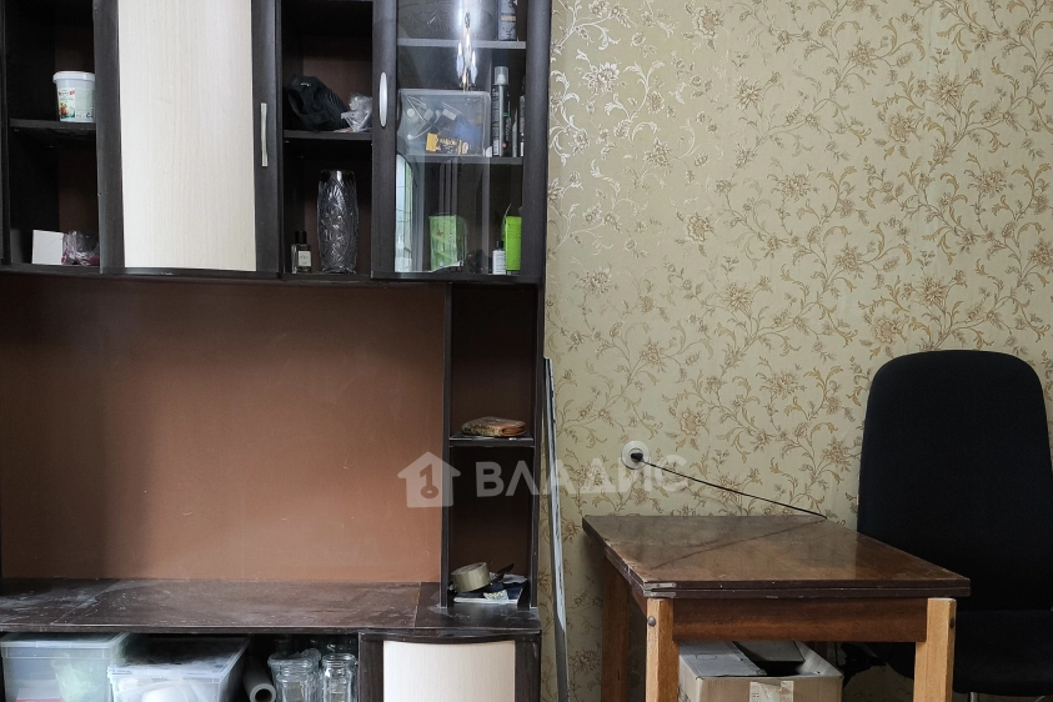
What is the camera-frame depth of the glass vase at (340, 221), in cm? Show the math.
Opposite edges: (337, 169), (337, 273)
Physical size parallel to the image plane ~ 24.8 cm
Apparent size = 273 - 169 = 104 px
Focal length ~ 1130 px
Distance from the camera = focal length * physical size / apparent size = 1130 * 24.8 / 104 = 269.5 cm
